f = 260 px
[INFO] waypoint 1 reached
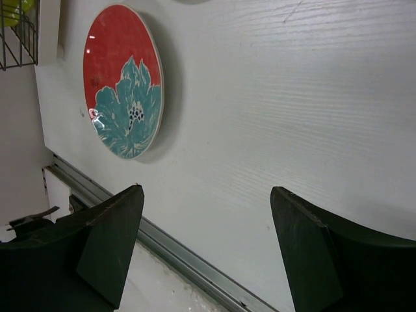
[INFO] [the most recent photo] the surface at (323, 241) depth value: 0.08 m
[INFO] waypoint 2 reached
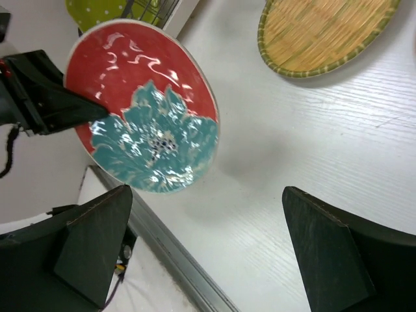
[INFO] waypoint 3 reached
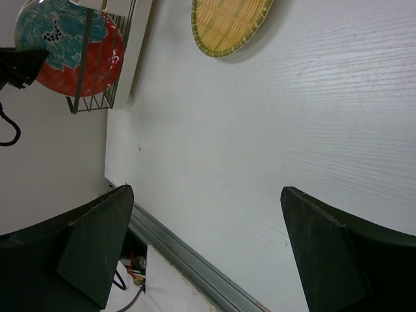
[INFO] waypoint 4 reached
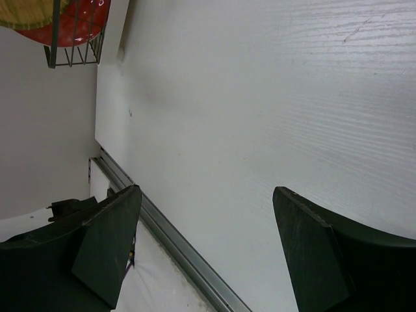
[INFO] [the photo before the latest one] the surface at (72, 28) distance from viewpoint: 0.54 m
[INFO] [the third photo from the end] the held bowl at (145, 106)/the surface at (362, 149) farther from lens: the held bowl at (145, 106)
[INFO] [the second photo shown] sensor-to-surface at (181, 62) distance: 0.26 m
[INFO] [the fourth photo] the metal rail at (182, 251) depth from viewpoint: 0.41 m
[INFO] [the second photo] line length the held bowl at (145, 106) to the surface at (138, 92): 0.02 m
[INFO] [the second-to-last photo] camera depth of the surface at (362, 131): 0.23 m
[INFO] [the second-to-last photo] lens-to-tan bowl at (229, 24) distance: 0.36 m
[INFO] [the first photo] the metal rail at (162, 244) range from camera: 0.41 m
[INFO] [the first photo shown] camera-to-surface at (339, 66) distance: 0.19 m
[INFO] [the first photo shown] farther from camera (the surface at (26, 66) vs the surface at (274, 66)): the surface at (26, 66)
